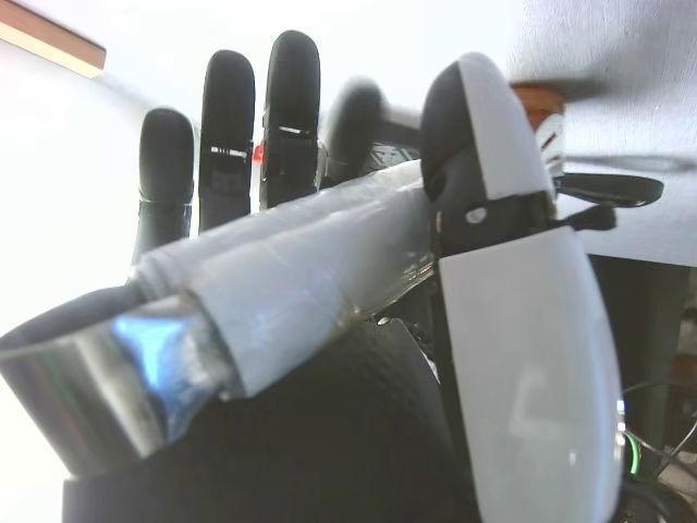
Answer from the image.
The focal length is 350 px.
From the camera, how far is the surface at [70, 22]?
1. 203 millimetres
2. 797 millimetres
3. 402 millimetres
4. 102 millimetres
1.
